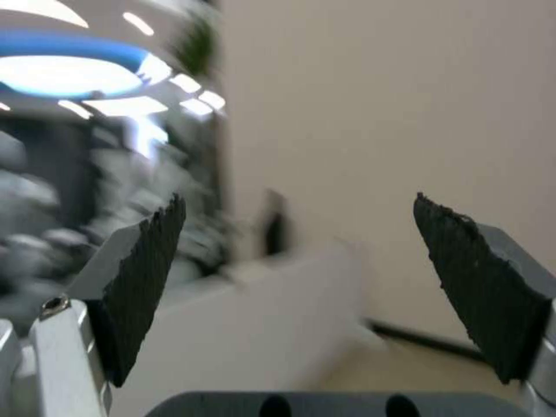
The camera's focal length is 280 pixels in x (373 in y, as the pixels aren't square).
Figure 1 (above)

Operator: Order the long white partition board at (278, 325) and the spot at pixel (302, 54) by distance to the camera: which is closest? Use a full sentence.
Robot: Between the long white partition board at (278, 325) and the spot at pixel (302, 54), the one closer to the camera is the long white partition board at (278, 325).
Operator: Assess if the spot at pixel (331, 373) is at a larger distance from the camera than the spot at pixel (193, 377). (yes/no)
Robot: yes
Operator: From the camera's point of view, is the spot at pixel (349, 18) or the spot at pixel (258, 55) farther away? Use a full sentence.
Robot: Between the spot at pixel (258, 55) and the spot at pixel (349, 18), the more distant from the lens is the spot at pixel (258, 55).
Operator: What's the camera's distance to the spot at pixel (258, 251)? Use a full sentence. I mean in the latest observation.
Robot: The camera sees the spot at pixel (258, 251) at a depth of 2.18m.
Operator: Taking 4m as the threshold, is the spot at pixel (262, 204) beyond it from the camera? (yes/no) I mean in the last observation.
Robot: no
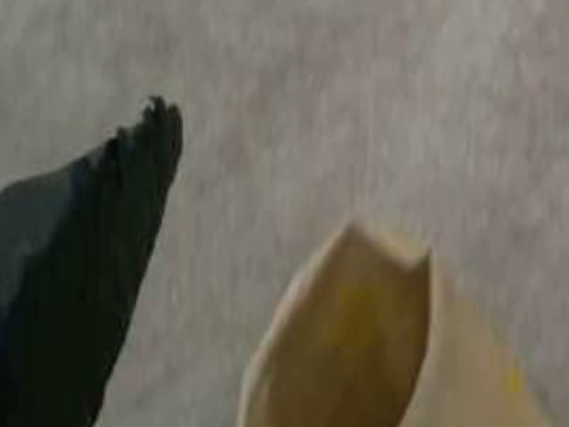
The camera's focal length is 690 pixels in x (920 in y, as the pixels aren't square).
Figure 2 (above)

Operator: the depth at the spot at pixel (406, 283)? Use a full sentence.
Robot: From the viewpoint of this photo, the spot at pixel (406, 283) is 0.18m away.
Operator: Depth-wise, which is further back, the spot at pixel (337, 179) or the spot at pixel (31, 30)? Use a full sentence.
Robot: Between the spot at pixel (31, 30) and the spot at pixel (337, 179), the one that lies farther from the camera is the spot at pixel (31, 30).
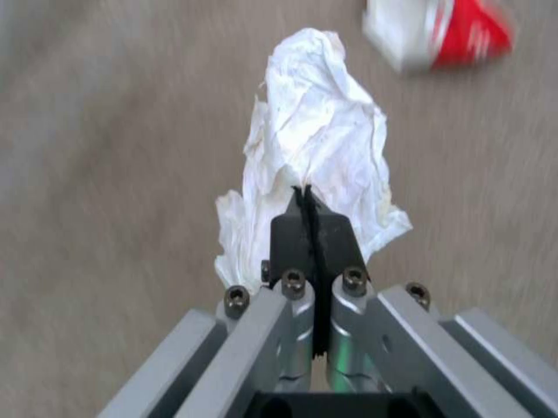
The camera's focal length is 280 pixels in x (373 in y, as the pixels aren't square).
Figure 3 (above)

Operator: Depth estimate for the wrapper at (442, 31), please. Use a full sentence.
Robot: From the viewpoint of this photo, the wrapper at (442, 31) is 0.27m away.
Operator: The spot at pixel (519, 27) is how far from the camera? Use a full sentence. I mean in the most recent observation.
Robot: The distance between the lens and the spot at pixel (519, 27) is 0.30m.
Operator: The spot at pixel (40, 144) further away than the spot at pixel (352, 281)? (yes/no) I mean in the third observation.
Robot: yes
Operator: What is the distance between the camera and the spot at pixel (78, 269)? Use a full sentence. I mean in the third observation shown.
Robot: The spot at pixel (78, 269) has a depth from the camera of 0.30m.
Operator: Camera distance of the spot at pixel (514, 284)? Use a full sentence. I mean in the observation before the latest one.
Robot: The camera's distance to the spot at pixel (514, 284) comes out to 0.25m.
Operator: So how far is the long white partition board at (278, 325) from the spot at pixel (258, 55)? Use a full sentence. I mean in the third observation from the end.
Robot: The distance of the long white partition board at (278, 325) from the spot at pixel (258, 55) is about 1.50m.
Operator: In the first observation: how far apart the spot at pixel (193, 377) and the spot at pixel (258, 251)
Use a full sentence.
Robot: The distance from the spot at pixel (193, 377) to the spot at pixel (258, 251) is 1.38m.
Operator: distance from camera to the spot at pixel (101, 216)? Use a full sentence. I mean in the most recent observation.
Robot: Relative to the camera, the spot at pixel (101, 216) sits at a depth of 0.31m.
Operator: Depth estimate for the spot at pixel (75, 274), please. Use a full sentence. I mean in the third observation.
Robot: The distance from the camera to the spot at pixel (75, 274) is 0.30m.
